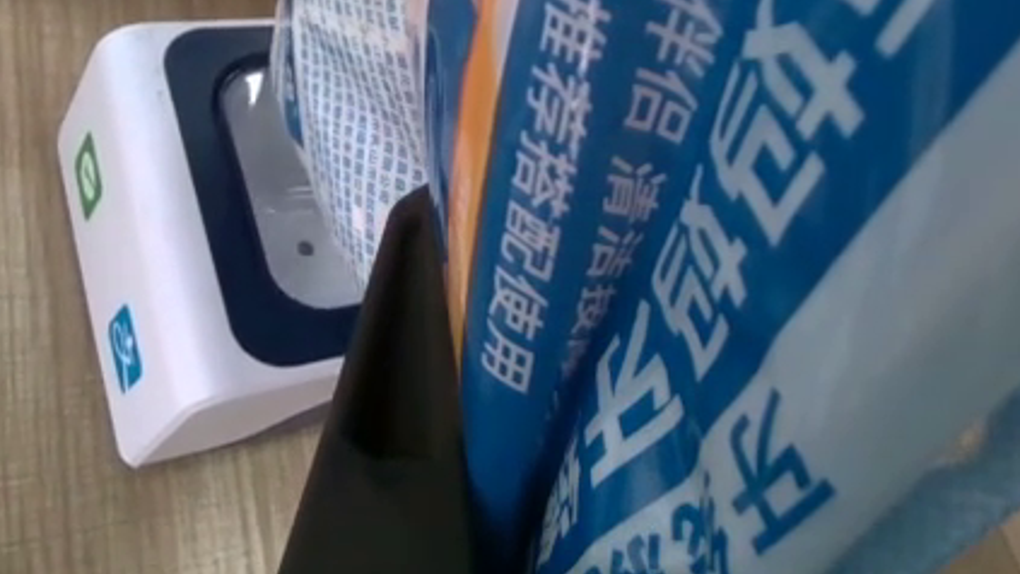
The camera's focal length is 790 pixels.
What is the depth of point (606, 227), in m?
0.068
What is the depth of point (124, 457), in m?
0.193
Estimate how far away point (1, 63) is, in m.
0.223
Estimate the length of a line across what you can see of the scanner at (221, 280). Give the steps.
Real size: about 10.3 cm
Endpoints: (165, 22), (255, 435)
Size in the image = sqrt((255 - 165)^2 + (435 - 22)^2) = 423 px
